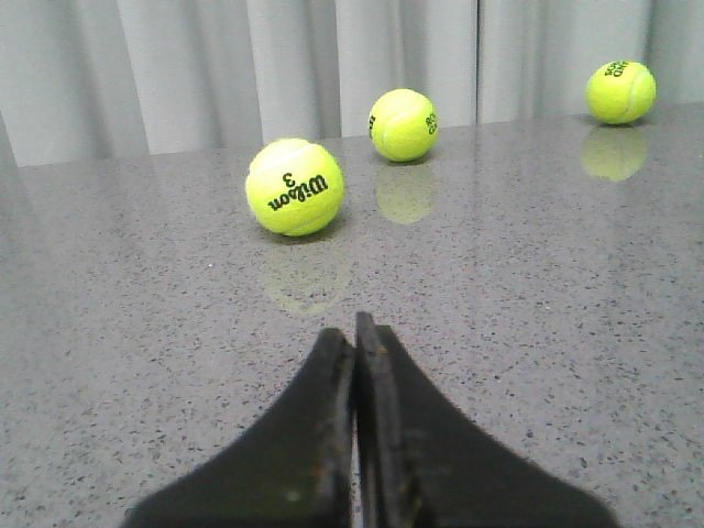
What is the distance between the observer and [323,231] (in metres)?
0.384

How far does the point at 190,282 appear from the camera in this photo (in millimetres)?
330

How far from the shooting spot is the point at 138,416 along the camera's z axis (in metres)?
0.224

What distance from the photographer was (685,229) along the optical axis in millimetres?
337

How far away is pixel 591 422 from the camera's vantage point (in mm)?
199

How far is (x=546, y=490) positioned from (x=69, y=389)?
24.0cm

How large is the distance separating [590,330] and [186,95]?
512 mm

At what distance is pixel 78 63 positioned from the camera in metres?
0.592

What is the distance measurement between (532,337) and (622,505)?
0.297ft

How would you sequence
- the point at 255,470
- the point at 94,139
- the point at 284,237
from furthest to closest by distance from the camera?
1. the point at 94,139
2. the point at 284,237
3. the point at 255,470

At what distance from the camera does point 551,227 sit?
0.357m

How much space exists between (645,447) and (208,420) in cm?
16.1

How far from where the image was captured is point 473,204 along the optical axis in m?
0.408

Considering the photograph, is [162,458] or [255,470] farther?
[162,458]

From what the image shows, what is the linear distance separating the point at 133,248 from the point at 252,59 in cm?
30.3

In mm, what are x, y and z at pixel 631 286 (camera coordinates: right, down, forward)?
(144, 24, 281)

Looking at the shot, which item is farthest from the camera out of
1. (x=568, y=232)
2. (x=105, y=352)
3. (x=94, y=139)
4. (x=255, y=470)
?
(x=94, y=139)

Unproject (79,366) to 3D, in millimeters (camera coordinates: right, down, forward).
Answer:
(-130, 61, 260)

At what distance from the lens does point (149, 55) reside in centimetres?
58.8

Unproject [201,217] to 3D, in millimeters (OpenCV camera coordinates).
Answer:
(-121, -18, 431)

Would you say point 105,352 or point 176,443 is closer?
point 176,443

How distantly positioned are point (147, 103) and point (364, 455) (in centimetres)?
59.5
